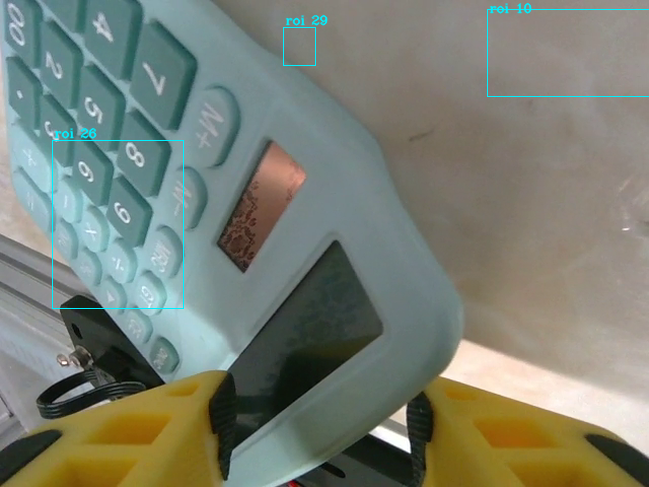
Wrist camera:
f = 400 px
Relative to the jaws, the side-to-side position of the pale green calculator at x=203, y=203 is 2.8 centimetres to the left.
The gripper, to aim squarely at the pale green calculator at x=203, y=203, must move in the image up.
